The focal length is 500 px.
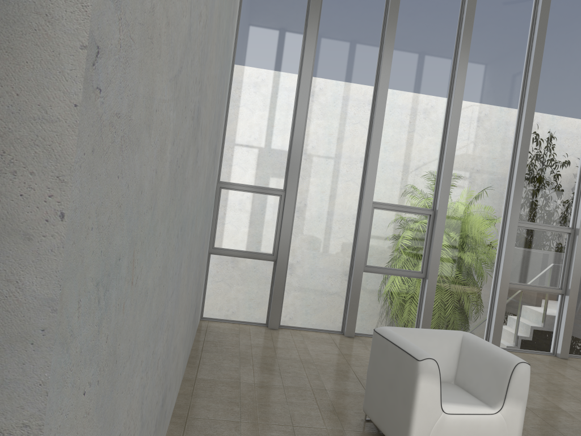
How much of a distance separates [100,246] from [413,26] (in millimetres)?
5801

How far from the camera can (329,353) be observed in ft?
17.0

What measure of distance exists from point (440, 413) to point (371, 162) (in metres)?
3.38

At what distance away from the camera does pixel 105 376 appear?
1.17 m

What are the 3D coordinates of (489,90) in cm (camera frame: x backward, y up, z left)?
(-610, 154, -242)

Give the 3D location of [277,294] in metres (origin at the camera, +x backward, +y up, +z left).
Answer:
(-5.85, -0.89, 0.15)

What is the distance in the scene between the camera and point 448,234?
6142 millimetres

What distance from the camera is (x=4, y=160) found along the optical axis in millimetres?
749

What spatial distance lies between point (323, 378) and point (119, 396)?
3.29 meters

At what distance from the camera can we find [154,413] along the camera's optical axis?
2.28 m

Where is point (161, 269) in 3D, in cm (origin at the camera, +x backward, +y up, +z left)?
(-192, -20, 49)

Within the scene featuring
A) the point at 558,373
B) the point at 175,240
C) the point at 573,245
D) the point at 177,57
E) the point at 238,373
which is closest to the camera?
the point at 177,57

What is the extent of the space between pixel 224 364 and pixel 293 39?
12.1 feet

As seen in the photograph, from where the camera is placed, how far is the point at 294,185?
5.80 m

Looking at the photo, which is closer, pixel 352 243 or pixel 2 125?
pixel 2 125

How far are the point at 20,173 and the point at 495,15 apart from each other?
255 inches

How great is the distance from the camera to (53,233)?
0.76 meters

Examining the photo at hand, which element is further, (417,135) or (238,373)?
(417,135)

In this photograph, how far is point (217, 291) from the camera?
5.88 metres

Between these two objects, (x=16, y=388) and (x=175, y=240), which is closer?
(x=16, y=388)

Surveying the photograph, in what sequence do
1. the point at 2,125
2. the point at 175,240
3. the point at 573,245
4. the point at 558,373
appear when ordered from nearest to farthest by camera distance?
the point at 2,125
the point at 175,240
the point at 558,373
the point at 573,245

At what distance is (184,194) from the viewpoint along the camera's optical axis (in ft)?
7.89

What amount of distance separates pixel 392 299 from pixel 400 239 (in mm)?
731
